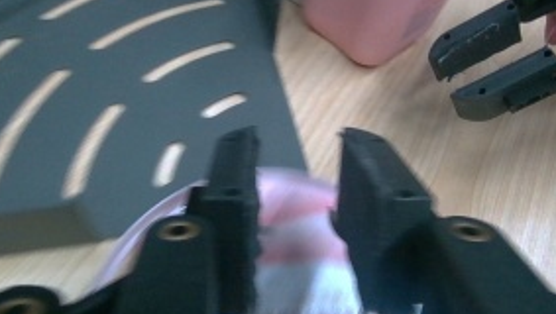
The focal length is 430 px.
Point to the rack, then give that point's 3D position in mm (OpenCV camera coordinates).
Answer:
[42, 112], at (-122, -23, 214)

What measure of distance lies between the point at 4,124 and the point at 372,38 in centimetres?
19.7

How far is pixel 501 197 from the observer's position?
0.219m

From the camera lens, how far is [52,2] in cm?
25.4

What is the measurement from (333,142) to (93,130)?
12.4cm

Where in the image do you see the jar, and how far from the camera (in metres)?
(295, 309), 0.111 metres

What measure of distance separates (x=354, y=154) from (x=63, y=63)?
7.91 inches

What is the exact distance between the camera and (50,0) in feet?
0.835

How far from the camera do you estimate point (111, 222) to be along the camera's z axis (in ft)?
0.618

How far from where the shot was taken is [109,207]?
0.630ft

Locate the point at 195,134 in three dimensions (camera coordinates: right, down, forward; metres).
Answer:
(-0.043, -0.012, 0.218)

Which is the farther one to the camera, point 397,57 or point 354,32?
point 397,57

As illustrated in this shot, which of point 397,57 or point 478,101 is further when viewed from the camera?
point 397,57

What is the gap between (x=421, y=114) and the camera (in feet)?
0.795

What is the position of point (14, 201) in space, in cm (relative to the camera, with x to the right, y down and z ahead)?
(-12.0, 2.0, 18.8)

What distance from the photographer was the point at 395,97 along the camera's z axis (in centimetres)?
24.7

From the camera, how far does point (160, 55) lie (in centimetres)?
24.3

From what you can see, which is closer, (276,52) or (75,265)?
(75,265)

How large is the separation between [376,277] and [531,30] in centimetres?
28.1
